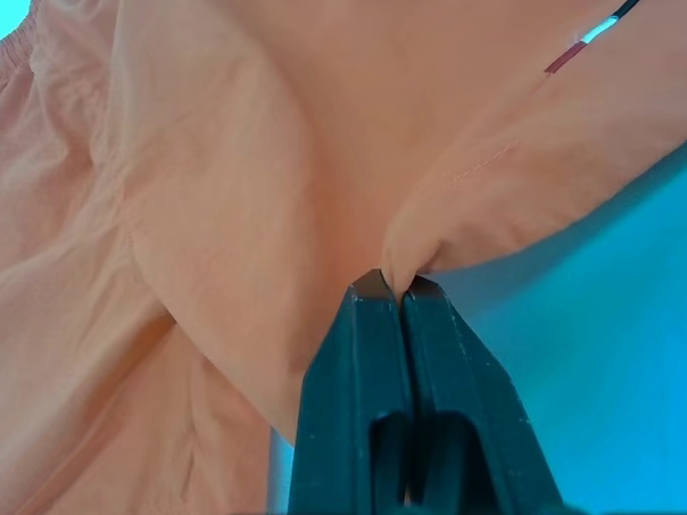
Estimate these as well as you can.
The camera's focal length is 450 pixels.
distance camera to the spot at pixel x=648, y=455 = 93 millimeters
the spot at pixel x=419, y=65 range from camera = 127 millimeters
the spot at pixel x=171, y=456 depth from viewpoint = 117 millimeters
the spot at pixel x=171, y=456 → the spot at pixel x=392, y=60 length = 126 millimeters
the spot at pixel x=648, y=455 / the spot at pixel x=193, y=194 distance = 126 millimeters
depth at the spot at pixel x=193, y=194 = 126 millimeters
